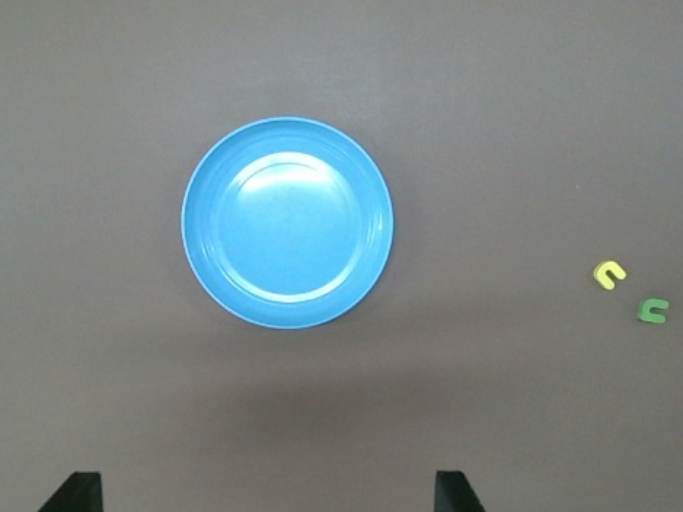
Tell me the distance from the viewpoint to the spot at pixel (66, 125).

Roughly 53.1 centimeters.

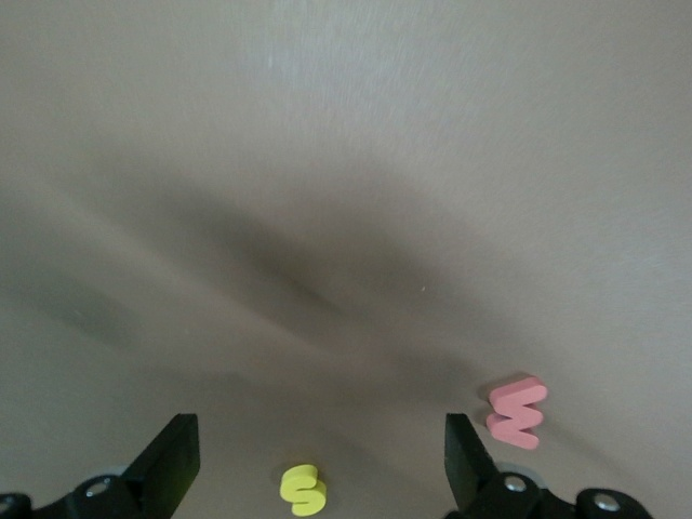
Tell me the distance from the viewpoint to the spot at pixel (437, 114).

Roughly 16.3 centimeters.

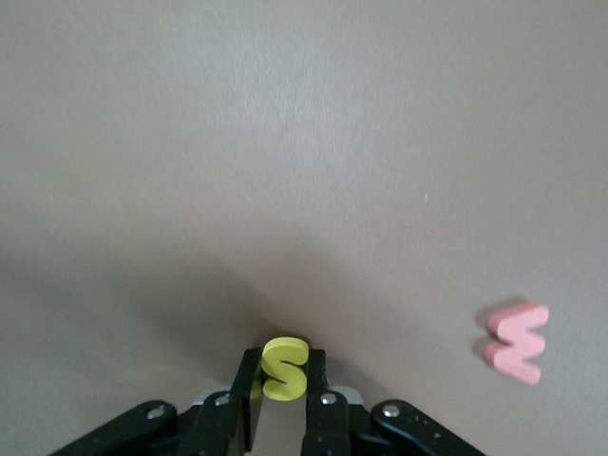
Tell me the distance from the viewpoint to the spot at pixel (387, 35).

Roughly 15.2 centimeters.

